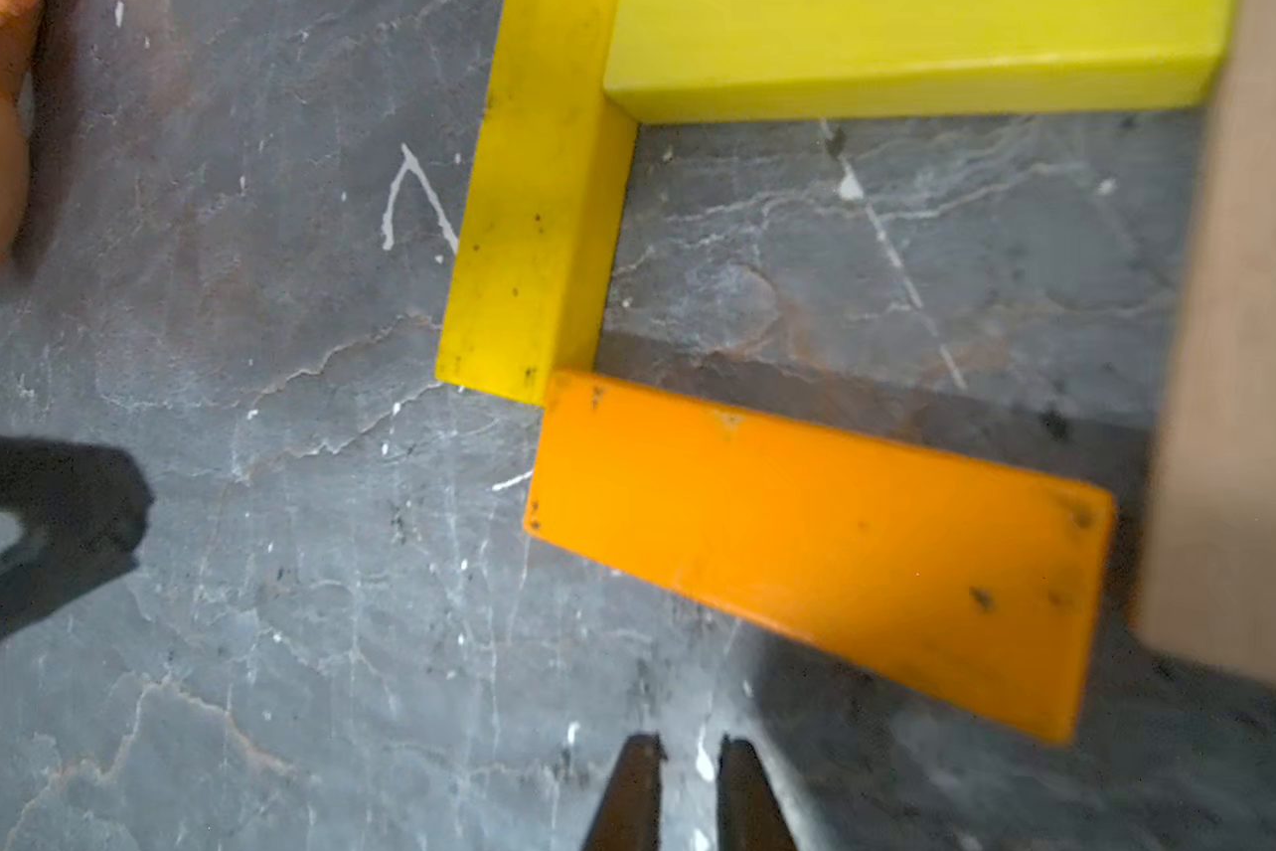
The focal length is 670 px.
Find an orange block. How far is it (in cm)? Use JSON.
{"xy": [925, 562], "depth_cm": 8.5}
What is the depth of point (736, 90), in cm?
10.7
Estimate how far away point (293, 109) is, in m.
0.192
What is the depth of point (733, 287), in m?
0.117
